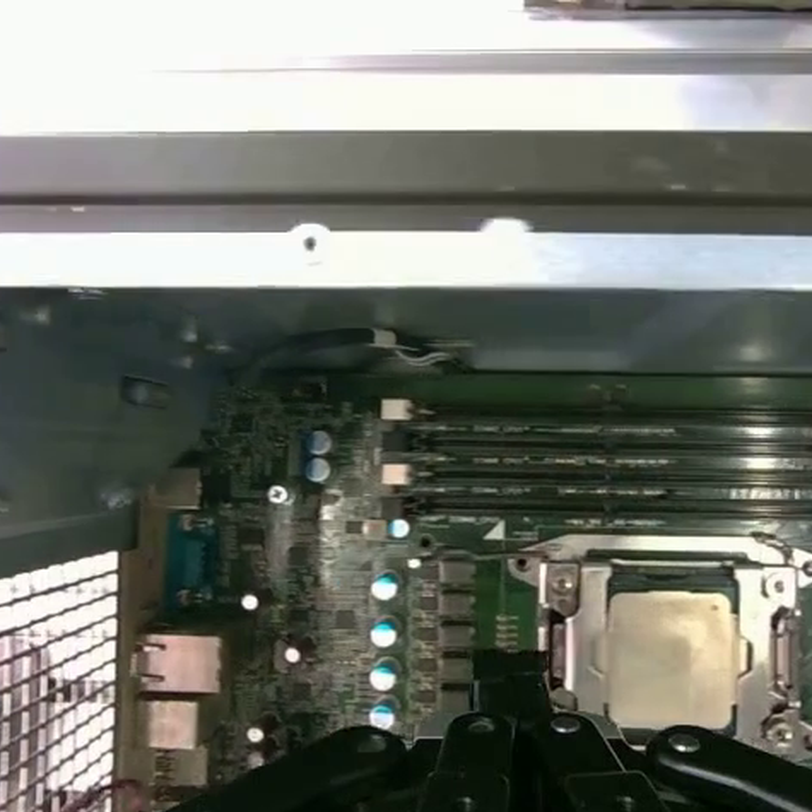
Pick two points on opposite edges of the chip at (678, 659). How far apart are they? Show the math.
Physical size ≈ 4.0 cm
Endpoints: (607, 659), (735, 659)
Apparent size = 735 − 607 = 128 px
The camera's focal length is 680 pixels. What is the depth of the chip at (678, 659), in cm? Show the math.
Depth = focal length × physical size ÷ apparent size = 680 × 4.0 ÷ 128 = 21.2 cm
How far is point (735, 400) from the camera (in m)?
0.223
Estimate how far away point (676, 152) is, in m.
0.078
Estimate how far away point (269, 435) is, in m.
0.230
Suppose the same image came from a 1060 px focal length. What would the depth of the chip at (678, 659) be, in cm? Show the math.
Depth = focal length × physical size ÷ apparent size = 1060 × 4.0 ÷ 128 = 33.1 cm
